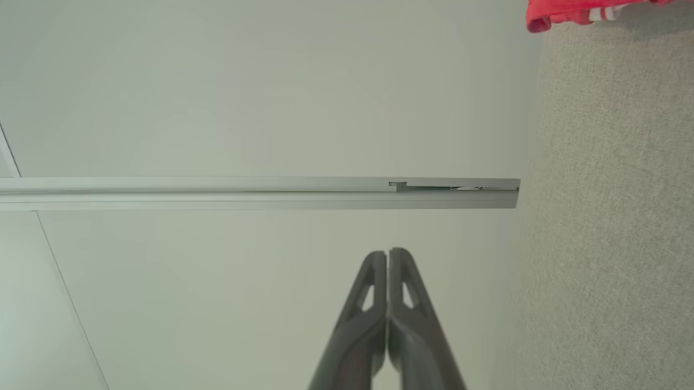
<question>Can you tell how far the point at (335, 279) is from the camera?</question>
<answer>83.3 centimetres</answer>
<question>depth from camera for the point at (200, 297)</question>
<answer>86.8 centimetres</answer>
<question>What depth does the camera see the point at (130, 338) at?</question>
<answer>91.8 centimetres</answer>
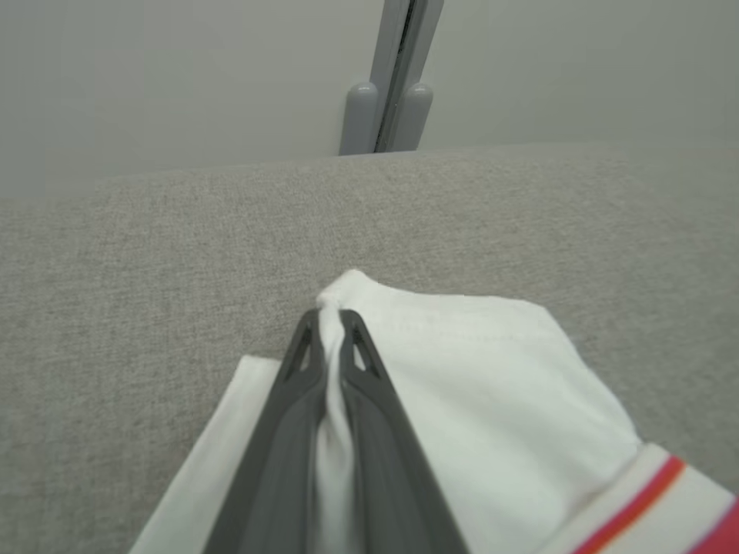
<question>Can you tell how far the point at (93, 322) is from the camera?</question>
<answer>10.5 centimetres</answer>
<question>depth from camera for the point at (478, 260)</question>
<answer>15.0 centimetres</answer>
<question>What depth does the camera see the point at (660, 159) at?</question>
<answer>24.7 centimetres</answer>
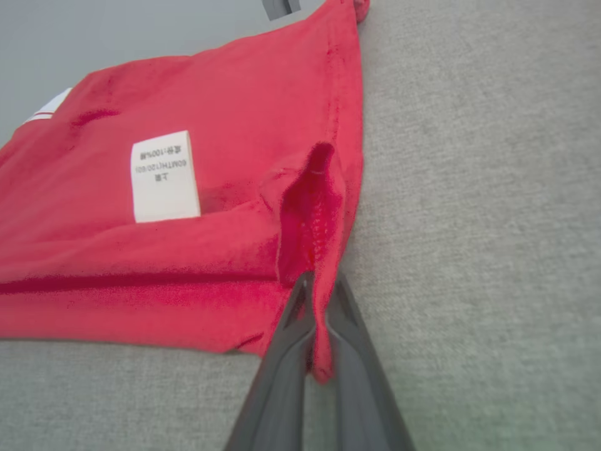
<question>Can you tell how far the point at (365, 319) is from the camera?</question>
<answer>9.3 centimetres</answer>
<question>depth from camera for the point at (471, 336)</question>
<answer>8.0 centimetres</answer>
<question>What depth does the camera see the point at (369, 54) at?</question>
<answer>18.2 centimetres</answer>
